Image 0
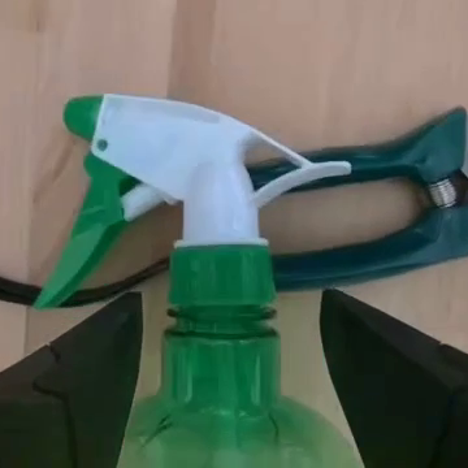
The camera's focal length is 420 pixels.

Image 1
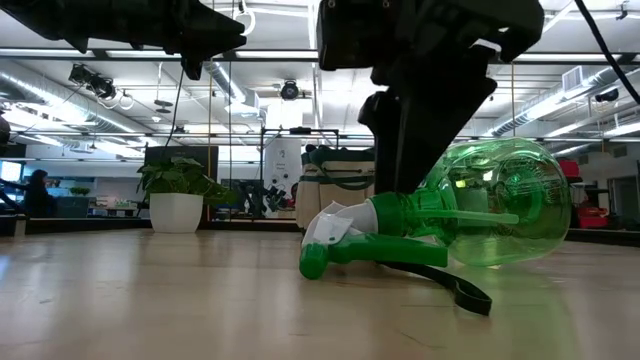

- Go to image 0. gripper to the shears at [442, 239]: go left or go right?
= right
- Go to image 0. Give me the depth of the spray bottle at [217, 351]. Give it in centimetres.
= 10.5
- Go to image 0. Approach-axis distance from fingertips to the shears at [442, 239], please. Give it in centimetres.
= 3.5
